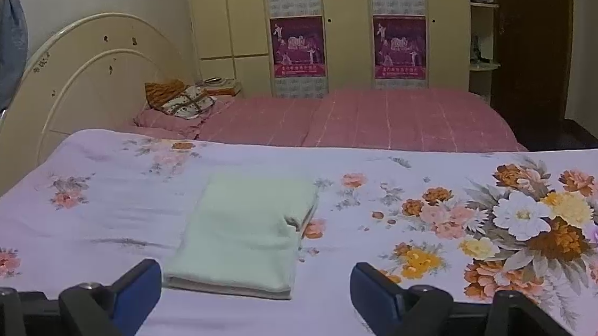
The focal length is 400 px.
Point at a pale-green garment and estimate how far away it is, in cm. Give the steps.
Position in the image: (244, 230)
Edges: (187, 226), (299, 241)
Apparent size = sqrt((299 - 187)^2 + (241 - 226)^2) = 113 px
Physical size: about 18.5 cm
Depth = focal length * physical size / apparent size = 400 * 18.5 / 113 = 65.5 cm
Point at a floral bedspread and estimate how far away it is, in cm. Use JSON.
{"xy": [590, 232], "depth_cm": 50.5}
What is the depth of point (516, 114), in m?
2.962
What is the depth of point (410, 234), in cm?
59.3
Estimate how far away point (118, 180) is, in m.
0.824
